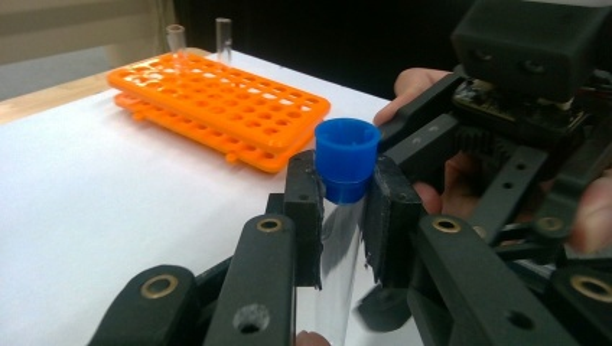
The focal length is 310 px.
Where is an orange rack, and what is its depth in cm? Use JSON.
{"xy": [251, 117], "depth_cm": 32.4}
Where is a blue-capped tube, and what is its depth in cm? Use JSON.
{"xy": [347, 137], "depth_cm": 11.0}
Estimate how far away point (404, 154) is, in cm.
13.5
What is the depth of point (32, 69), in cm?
132.3
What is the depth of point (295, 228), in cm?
7.5
